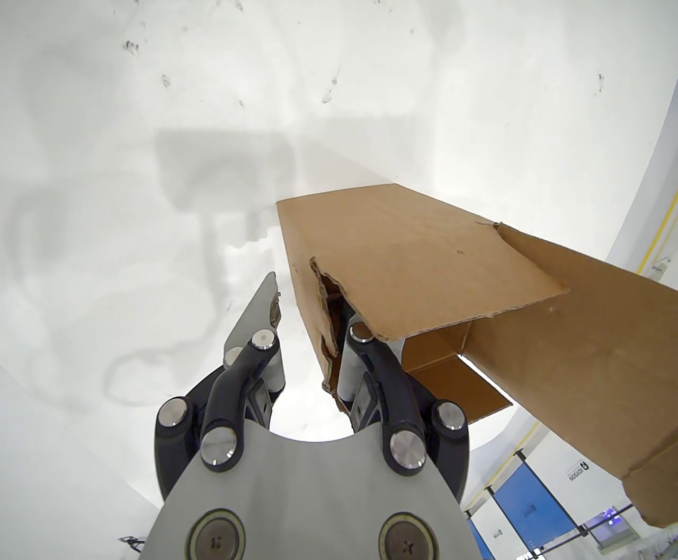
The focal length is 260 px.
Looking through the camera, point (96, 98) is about 109 millimetres away.
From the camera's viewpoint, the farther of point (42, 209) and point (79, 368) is point (79, 368).
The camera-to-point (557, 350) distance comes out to 88 millimetres.
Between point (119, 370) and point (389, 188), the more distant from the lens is point (119, 370).
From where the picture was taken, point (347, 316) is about 94 millimetres away.
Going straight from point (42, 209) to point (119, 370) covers 120 millimetres.
